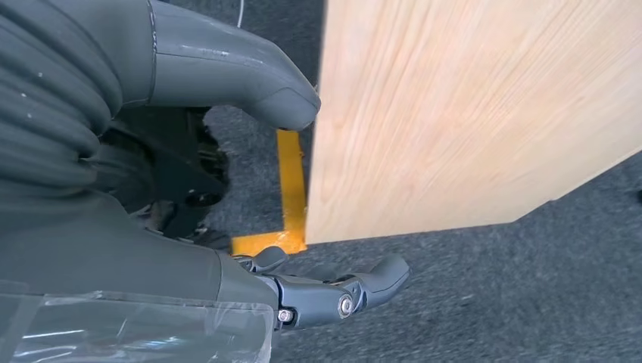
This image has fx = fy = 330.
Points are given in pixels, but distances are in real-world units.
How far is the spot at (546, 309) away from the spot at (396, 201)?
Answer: Close to 49.9 cm.
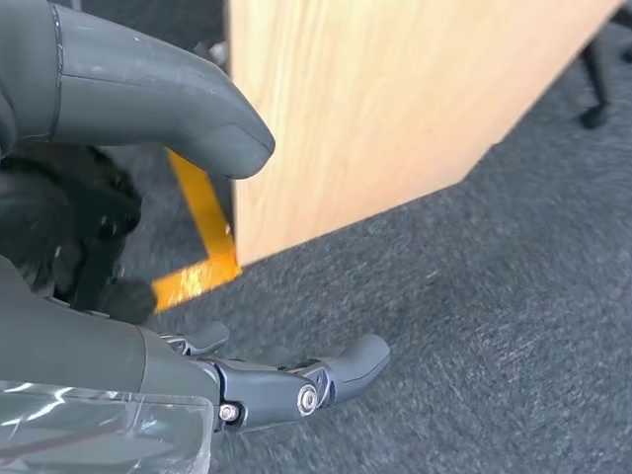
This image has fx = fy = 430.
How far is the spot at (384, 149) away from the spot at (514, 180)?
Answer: Close to 51.6 cm.
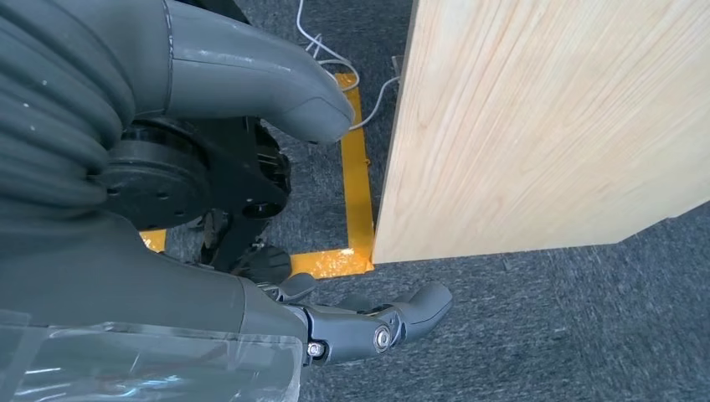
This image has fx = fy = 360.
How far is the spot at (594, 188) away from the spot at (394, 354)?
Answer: Close to 46.3 cm.
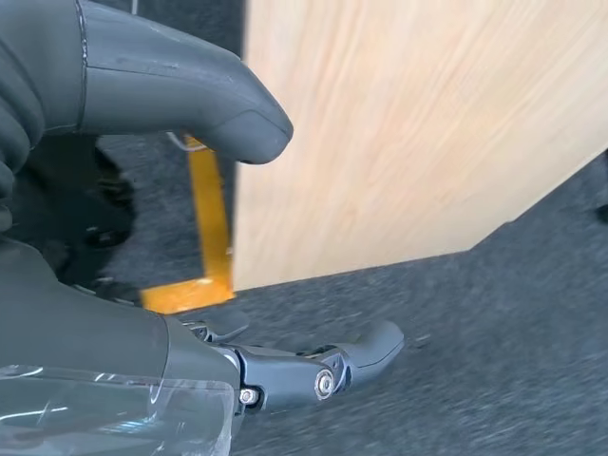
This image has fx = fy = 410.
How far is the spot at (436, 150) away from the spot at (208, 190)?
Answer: Close to 56.3 cm.
